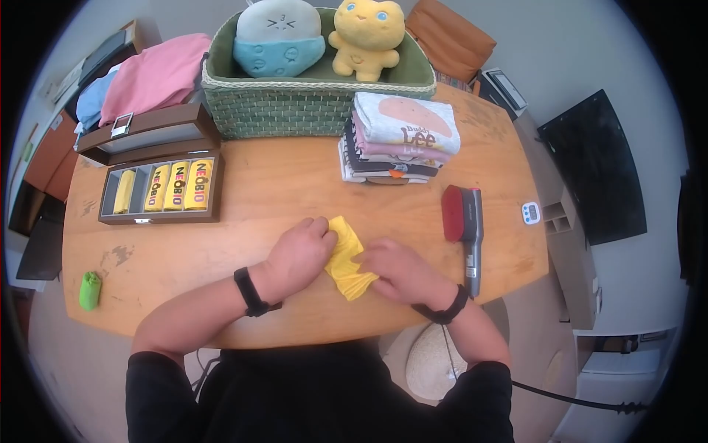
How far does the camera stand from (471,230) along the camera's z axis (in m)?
0.435

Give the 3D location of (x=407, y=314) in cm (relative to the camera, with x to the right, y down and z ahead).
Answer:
(10.9, 17.2, 41.3)

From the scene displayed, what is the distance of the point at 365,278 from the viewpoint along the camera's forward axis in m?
0.353

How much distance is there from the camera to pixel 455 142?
1.115 ft

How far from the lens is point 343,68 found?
1.527 feet

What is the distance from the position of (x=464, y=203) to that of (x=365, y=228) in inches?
8.44

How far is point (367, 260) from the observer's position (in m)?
0.359

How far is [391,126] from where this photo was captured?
291 millimetres

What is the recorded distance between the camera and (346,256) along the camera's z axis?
39.3 cm

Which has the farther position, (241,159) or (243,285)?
(241,159)

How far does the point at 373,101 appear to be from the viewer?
0.993ft

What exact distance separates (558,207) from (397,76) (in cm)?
207.9

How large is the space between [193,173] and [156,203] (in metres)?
0.092

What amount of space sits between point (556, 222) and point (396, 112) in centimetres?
221.5

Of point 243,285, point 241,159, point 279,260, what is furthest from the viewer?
point 241,159

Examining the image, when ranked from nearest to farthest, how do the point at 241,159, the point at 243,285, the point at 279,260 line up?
the point at 243,285 → the point at 279,260 → the point at 241,159

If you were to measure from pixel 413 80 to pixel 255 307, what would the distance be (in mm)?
508

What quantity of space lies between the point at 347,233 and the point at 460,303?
23.3 cm

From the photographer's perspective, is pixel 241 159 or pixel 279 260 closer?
pixel 279 260

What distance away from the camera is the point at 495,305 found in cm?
146.0

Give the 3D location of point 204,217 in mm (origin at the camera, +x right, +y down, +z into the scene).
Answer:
(-239, -16, 313)

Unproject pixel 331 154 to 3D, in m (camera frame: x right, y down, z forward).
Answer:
(-0.040, -0.147, 0.439)
